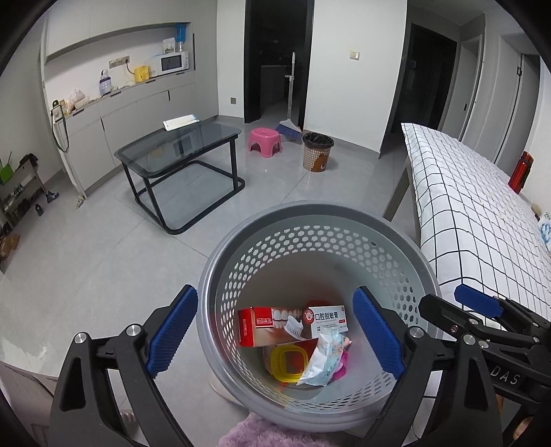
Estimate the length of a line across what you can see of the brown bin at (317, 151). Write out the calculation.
Actual span ≈ 21.4 cm
Opposite edges: (303, 148), (329, 157)
Span in the image = √((329 − 303)² + (157 − 148)²) = 28 px
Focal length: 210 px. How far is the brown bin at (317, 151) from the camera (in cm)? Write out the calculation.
Distance from the camera = focal length × actual span ÷ span in the image = 210 × 21.4 ÷ 28 = 160.5 cm
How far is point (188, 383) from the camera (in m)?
0.630
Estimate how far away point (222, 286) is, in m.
0.217
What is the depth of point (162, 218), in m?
1.113
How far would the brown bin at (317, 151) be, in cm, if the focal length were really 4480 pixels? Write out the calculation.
Distance from the camera = focal length × actual span ÷ span in the image = 4480 × 21.4 ÷ 28 = 3424.0 cm
